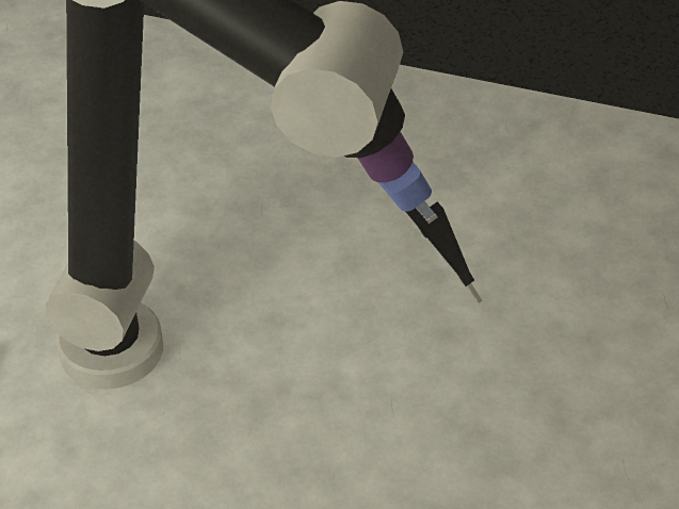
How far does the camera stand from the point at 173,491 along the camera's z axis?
5.143 feet

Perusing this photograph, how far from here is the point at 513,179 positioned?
1.954 metres

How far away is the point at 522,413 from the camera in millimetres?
1646

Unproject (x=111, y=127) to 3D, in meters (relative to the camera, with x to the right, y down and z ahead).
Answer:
(-0.239, -0.133, 1.404)

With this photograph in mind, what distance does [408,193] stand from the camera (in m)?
1.330

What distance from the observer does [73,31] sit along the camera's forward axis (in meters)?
1.326

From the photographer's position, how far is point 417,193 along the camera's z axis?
133.5cm

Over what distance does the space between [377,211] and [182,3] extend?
719 millimetres

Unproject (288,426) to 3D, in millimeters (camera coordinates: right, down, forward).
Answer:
(-62, 209, 1635)

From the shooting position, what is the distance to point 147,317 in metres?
1.717

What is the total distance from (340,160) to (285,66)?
75.6 cm

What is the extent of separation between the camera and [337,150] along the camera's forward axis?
1254 mm

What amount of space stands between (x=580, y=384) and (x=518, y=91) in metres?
0.594

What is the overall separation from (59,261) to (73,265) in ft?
0.901

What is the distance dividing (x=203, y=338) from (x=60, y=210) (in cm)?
33.2

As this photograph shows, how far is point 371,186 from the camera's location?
1.945 metres

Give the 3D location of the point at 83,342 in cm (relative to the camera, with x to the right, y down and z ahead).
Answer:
(-31.2, 10.7, 163.5)
